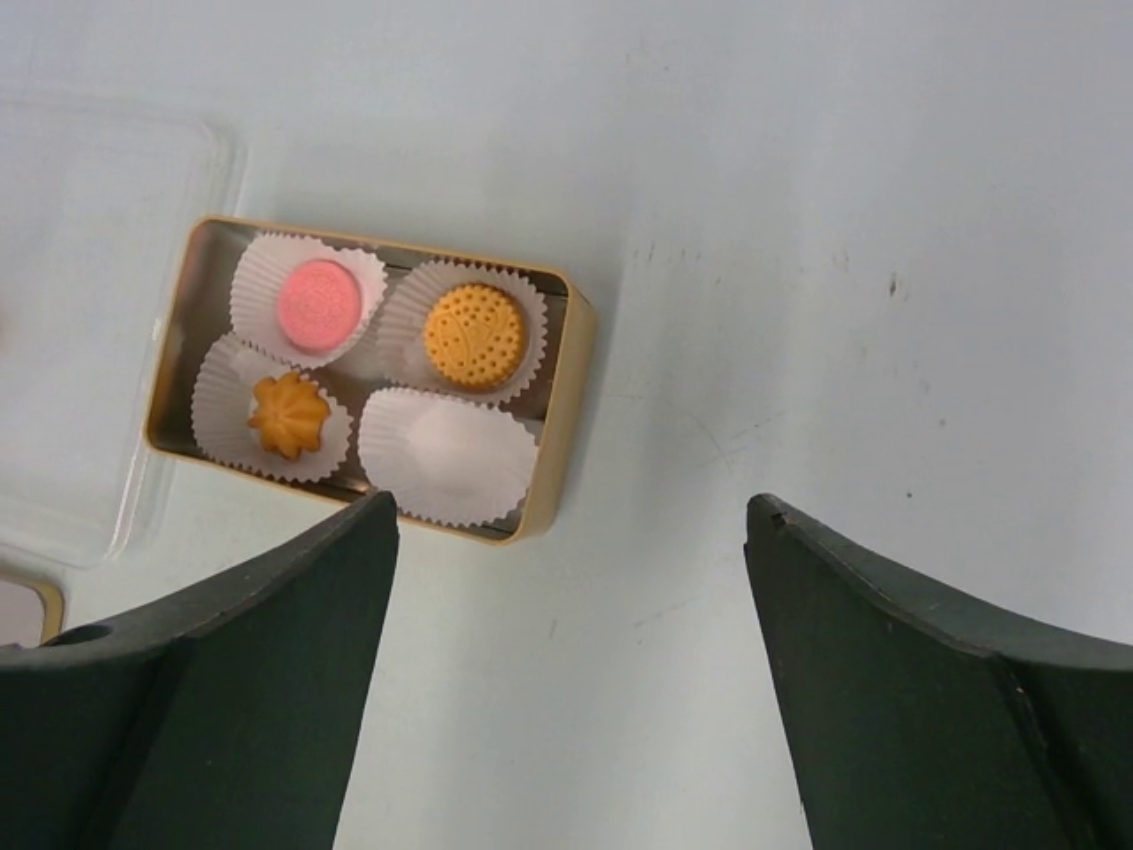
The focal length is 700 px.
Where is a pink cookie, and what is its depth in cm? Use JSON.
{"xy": [321, 296], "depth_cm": 33.9}
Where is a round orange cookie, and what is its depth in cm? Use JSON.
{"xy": [473, 332], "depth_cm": 31.8}
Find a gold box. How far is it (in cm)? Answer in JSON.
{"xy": [199, 323], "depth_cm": 33.0}
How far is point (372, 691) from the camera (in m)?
0.335
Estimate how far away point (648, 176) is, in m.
0.322
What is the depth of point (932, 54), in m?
0.297
